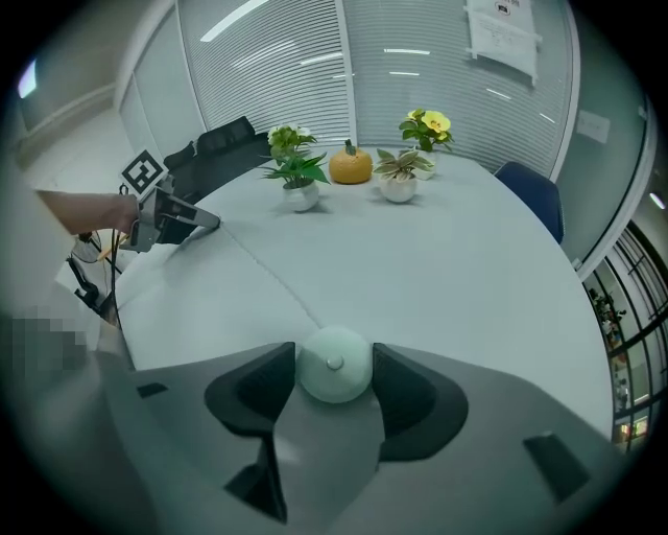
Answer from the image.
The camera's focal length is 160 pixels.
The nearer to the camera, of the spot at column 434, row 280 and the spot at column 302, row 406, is the spot at column 302, row 406.
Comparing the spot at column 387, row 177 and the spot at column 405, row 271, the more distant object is the spot at column 387, row 177.
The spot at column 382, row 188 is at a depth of 22.8 cm.
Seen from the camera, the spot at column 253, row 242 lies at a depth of 21.6 cm.
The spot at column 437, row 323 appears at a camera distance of 11.1 cm.
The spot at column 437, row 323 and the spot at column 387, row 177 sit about 19.6 cm from each other.
